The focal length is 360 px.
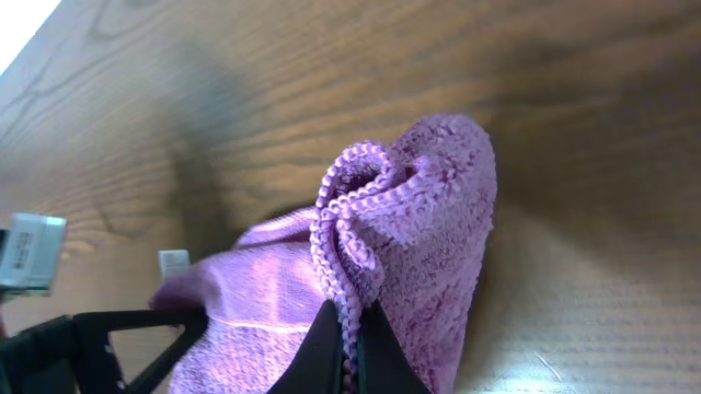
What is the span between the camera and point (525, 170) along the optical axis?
0.153 meters

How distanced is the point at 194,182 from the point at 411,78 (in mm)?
191

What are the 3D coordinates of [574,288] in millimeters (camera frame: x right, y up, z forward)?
(90, -37, 140)

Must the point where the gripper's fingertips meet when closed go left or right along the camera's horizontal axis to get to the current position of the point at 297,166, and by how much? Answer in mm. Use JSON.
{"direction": "left", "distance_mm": 31}

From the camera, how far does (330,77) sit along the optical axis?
0.215m

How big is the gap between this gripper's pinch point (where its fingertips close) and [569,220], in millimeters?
105

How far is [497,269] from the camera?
156 mm

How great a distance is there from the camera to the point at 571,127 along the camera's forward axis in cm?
14.4

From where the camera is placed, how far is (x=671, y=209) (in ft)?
0.412

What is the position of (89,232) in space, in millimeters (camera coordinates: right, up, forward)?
(-282, -41, 385)

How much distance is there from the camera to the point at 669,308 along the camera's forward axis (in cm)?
12.4

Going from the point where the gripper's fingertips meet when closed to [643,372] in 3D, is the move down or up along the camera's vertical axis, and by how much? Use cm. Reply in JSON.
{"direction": "down", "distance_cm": 2.9}

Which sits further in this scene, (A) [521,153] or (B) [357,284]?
(A) [521,153]

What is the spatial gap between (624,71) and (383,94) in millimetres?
105

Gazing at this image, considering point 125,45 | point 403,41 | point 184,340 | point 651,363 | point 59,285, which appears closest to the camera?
point 651,363

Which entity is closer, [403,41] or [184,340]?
[403,41]

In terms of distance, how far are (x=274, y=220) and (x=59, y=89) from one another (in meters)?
0.436

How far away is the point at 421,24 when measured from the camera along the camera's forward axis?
0.184 metres

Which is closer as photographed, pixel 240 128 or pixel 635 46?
pixel 635 46

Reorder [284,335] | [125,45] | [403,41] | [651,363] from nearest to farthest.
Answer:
1. [651,363]
2. [403,41]
3. [284,335]
4. [125,45]

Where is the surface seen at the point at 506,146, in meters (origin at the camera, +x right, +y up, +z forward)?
(0.071, 0.022, 0.158)

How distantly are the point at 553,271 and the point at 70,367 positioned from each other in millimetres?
241

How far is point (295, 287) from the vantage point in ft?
0.669

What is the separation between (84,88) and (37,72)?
177 millimetres

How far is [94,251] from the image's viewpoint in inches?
14.78

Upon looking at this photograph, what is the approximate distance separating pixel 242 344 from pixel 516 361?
162 mm

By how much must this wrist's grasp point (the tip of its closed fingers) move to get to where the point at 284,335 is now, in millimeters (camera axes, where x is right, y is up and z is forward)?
(-37, -48, 116)
